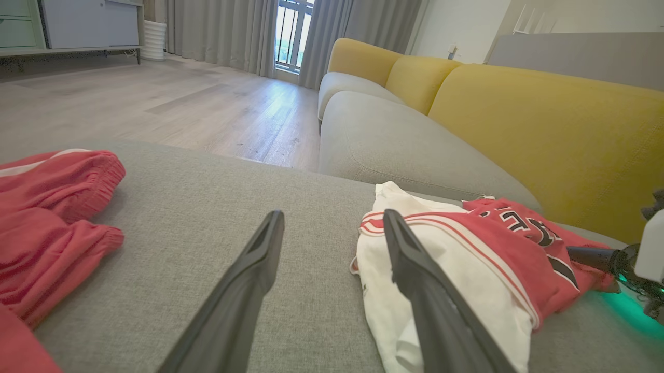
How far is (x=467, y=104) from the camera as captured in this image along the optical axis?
1168 millimetres

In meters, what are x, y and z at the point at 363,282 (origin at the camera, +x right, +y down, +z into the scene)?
(0.024, 0.063, 0.190)

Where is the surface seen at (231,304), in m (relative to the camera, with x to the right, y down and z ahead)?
(-0.028, 0.030, 0.069)

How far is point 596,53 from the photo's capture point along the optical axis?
0.92 metres

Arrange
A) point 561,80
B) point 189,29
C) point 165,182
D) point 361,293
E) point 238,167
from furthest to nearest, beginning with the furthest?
point 189,29
point 561,80
point 238,167
point 165,182
point 361,293

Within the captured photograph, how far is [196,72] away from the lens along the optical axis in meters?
2.48

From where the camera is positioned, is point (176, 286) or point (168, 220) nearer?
point (176, 286)

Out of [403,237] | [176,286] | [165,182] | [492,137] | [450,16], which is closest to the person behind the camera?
[403,237]

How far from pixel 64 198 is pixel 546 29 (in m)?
2.15

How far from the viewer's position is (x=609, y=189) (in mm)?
569

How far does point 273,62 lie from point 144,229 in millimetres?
3515

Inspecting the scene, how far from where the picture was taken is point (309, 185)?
336 mm

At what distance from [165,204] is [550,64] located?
1606mm

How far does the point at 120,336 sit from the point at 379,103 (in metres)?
1.24

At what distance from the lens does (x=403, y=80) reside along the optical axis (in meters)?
2.02

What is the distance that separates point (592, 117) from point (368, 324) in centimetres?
84.2

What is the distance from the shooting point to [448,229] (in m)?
0.18

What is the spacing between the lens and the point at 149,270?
0.565ft

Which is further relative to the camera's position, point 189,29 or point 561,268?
point 189,29

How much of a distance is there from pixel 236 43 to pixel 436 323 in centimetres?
379.6

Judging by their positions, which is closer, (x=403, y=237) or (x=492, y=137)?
(x=403, y=237)

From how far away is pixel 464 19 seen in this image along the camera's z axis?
191.1cm

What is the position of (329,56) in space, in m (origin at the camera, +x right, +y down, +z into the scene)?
(-0.028, -1.791, 3.184)
